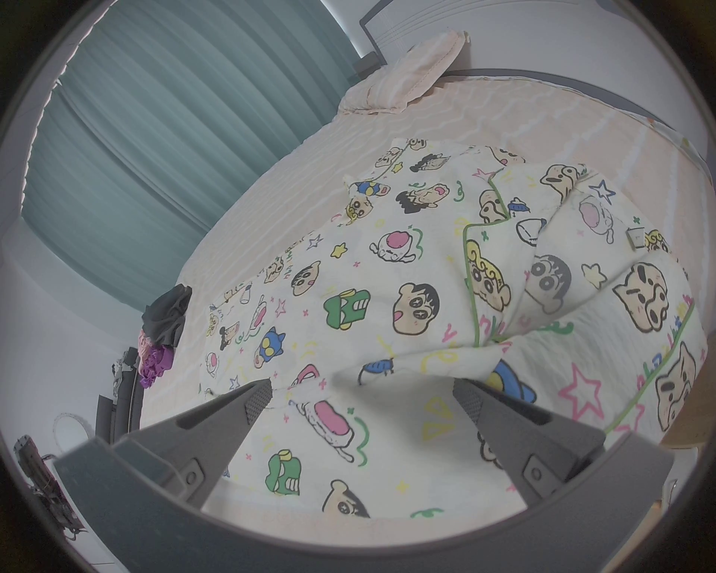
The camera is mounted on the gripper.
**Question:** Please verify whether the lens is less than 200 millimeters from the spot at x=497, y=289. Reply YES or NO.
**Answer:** YES

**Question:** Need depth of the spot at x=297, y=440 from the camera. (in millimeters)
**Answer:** 124 millimeters

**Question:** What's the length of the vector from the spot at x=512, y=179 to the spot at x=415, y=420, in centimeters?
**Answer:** 20.4 centimeters

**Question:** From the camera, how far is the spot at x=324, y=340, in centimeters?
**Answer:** 17.3 centimeters

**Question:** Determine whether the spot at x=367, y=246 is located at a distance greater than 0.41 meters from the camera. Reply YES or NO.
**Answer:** NO

